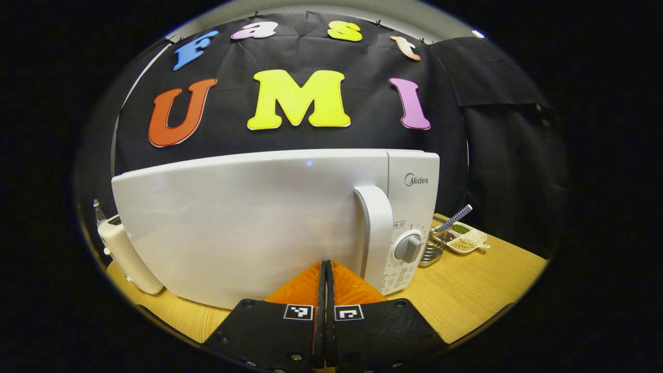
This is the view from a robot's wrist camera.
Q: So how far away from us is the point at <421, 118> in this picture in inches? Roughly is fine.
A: 22 inches
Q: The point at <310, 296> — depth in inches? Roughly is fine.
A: 3 inches
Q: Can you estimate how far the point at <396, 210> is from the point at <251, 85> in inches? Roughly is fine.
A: 23 inches
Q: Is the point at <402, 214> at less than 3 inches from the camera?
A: no
